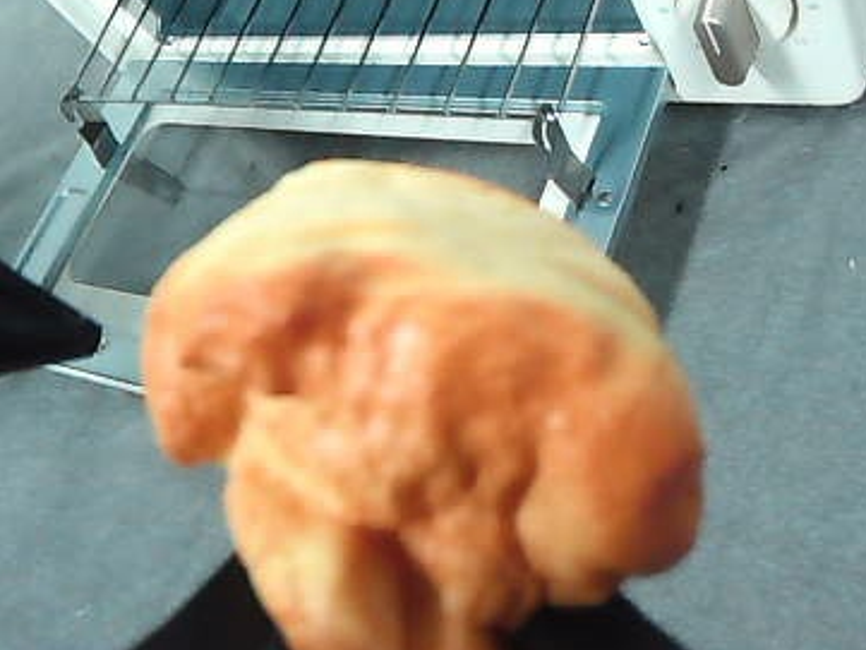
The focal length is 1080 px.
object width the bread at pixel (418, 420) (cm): 4.3
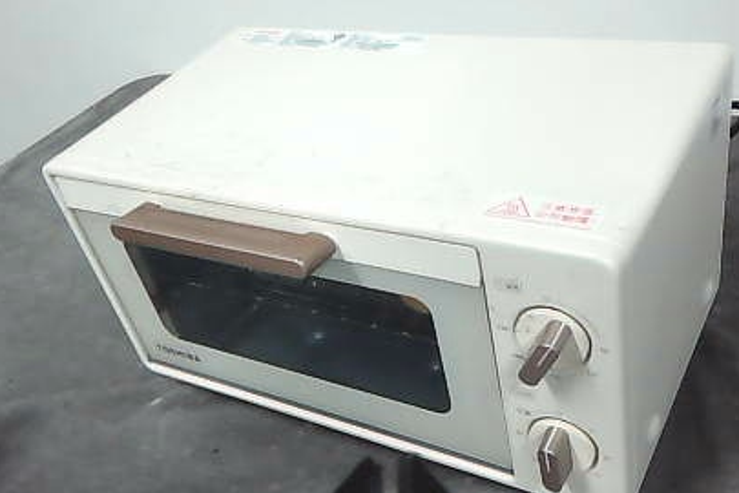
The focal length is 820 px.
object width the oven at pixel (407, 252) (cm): 27.0
